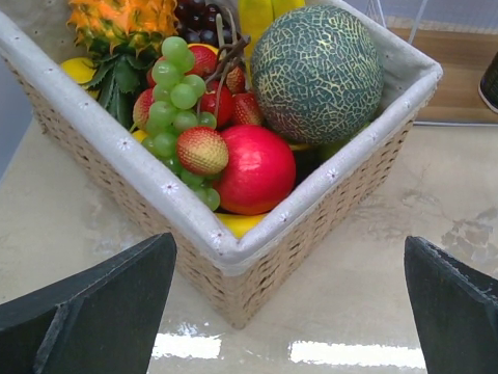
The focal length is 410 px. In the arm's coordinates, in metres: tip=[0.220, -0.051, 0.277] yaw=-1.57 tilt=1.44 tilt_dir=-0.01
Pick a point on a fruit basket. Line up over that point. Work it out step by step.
Fruit basket: pixel (19, 5)
Going straight down, the gripper lands at: (272, 370)
Error right in the picture ≈ -0.252 m
Error up in the picture ≈ 0.277 m
Picture right, in the arm's axes = (cos(yaw), sin(yaw)) = (cos(-1.57), sin(-1.57)) = (0.001, -1.000)
Picture up, in the arm's axes = (-sin(yaw), cos(yaw)) = (1.000, 0.001)
Move = error right * picture right + error up * picture up = -0.252 * (0.001, -1.000) + 0.277 * (1.000, 0.001) = (0.277, 0.252) m
Goal = tip + move = (0.220, -0.051) + (0.277, 0.252) = (0.497, 0.201) m
Distance to move = sqrt(0.277^2 + 0.252^2) = 0.374 m
Already lined up (within 0.02 m)? 0.374 >= 0.02, so no
